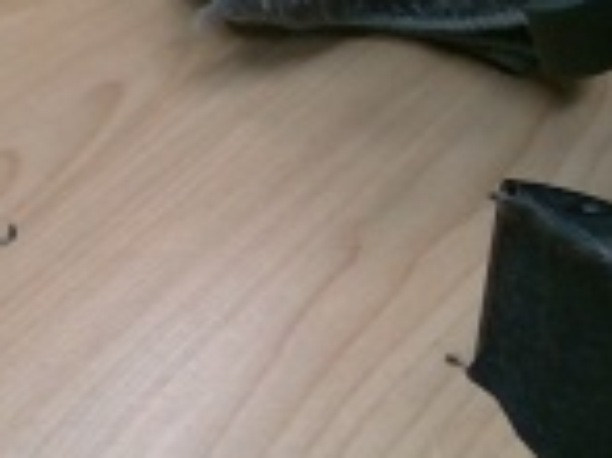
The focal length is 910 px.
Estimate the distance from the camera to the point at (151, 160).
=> 272 mm
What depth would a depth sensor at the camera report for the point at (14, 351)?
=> 213 mm
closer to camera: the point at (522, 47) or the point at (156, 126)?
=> The point at (156, 126)
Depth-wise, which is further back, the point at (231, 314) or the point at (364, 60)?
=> The point at (364, 60)
